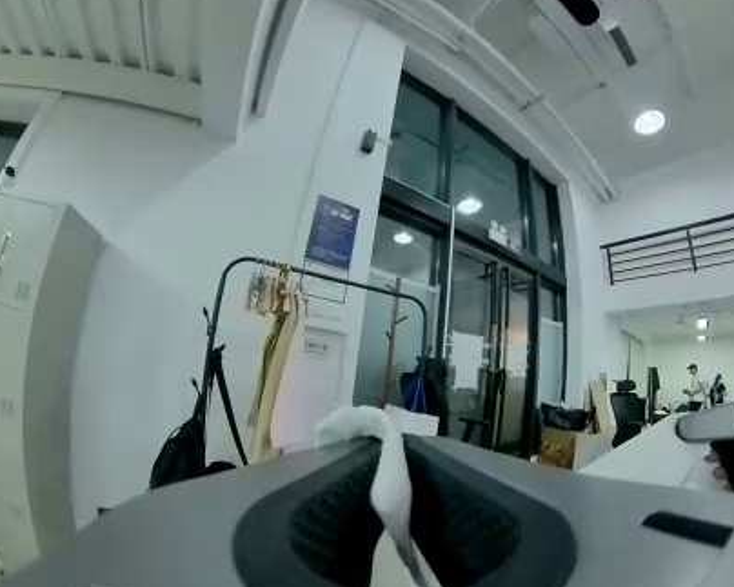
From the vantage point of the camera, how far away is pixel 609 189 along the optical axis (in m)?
4.180

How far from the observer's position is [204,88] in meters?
1.140

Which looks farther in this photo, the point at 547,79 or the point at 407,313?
the point at 547,79

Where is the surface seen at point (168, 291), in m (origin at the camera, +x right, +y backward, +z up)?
(-1.045, -1.298, 0.015)

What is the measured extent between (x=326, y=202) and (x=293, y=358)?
116.9 centimetres

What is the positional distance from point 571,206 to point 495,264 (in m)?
2.560

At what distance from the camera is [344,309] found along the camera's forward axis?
5.644ft

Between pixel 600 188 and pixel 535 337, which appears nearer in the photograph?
pixel 535 337

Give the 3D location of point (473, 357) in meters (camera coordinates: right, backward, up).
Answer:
(1.090, -2.659, -0.658)

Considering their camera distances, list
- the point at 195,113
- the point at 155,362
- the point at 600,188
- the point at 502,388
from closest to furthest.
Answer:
the point at 155,362, the point at 195,113, the point at 502,388, the point at 600,188

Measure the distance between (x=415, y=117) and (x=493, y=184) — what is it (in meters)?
1.429

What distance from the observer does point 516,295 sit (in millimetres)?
3174

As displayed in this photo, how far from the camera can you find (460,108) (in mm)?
3237

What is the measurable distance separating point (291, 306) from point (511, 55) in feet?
14.420

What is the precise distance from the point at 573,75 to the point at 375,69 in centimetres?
310.9

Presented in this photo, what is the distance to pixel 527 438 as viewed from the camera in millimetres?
2878

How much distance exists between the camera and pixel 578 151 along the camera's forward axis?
360.9 cm

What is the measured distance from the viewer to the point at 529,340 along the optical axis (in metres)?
3.196

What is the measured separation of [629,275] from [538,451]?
3.703 meters

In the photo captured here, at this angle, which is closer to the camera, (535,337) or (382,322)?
(382,322)

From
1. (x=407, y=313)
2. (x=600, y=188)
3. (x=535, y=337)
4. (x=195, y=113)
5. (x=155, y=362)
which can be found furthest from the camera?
(x=600, y=188)

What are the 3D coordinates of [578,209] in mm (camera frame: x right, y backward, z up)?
(3750, -4013, 1542)

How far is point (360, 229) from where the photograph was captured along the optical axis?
6.097ft
